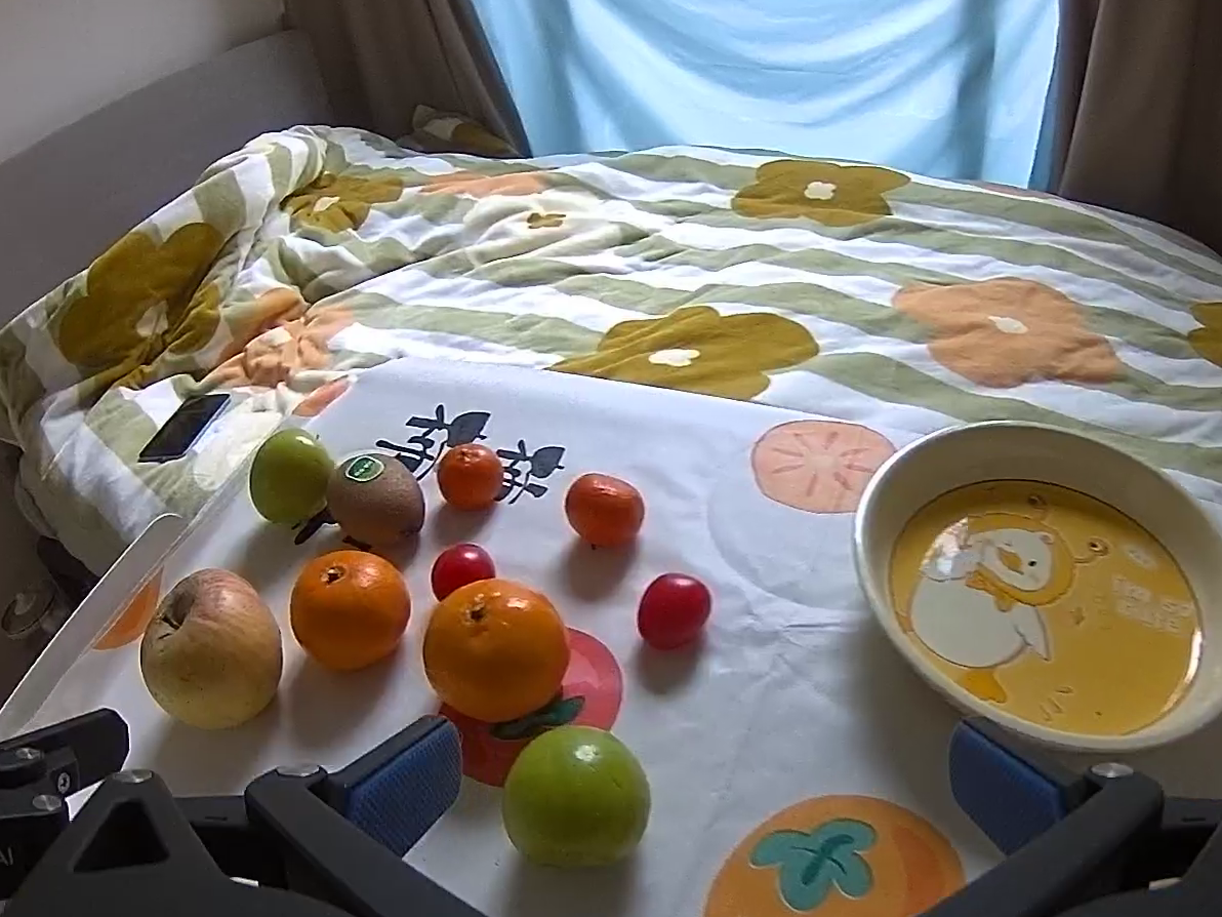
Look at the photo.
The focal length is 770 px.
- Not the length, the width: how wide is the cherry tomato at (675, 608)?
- around 3.1 cm
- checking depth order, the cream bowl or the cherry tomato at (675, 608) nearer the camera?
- the cherry tomato
